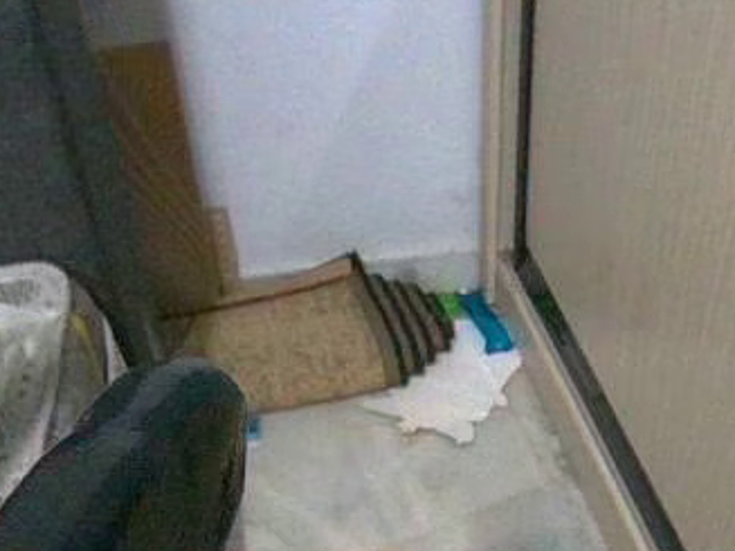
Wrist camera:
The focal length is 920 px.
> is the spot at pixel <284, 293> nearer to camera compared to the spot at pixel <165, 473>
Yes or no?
no
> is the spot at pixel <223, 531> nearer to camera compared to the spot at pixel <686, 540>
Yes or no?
yes
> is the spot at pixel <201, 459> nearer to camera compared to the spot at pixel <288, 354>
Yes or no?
yes
